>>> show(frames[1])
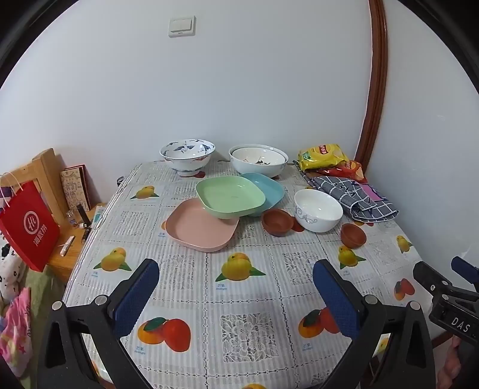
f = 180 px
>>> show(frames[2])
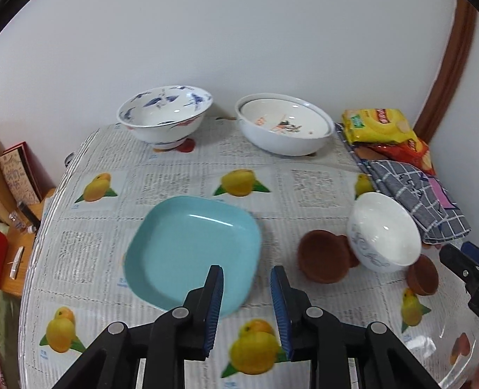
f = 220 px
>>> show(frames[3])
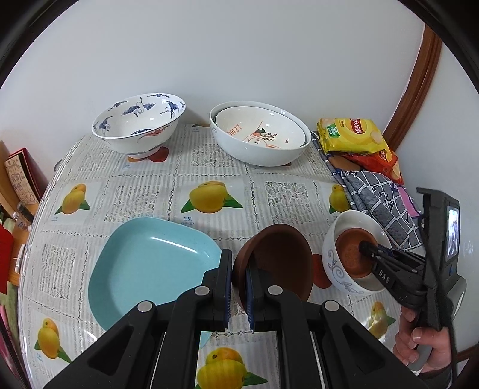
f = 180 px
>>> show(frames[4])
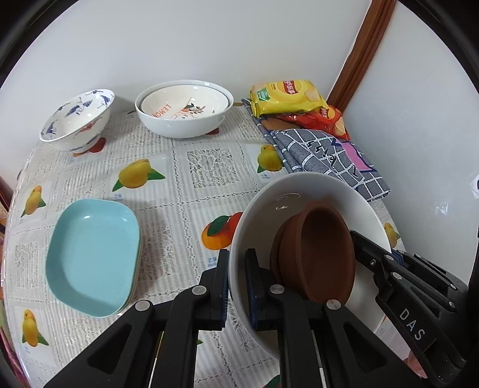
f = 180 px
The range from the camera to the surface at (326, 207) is 10.9 centimetres.
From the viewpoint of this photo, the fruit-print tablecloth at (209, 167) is 30.4 centimetres away.
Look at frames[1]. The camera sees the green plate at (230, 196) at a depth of 43.8 centimetres.
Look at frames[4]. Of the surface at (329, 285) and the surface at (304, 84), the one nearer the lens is the surface at (329, 285).
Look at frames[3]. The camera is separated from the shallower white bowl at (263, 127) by 38.7 centimetres.
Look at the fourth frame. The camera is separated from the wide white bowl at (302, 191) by 12.2 centimetres.
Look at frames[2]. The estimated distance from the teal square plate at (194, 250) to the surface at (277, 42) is 44.4 centimetres.
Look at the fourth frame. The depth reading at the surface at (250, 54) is 34.4 centimetres.
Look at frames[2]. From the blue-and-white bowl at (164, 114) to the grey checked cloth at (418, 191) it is 56.9 centimetres.
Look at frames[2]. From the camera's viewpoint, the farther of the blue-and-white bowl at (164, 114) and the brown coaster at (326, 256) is the blue-and-white bowl.
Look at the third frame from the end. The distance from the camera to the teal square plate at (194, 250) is 24.7 centimetres.
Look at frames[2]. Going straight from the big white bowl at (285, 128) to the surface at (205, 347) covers 45.3 centimetres.
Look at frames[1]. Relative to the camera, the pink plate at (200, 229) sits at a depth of 38.3 centimetres.
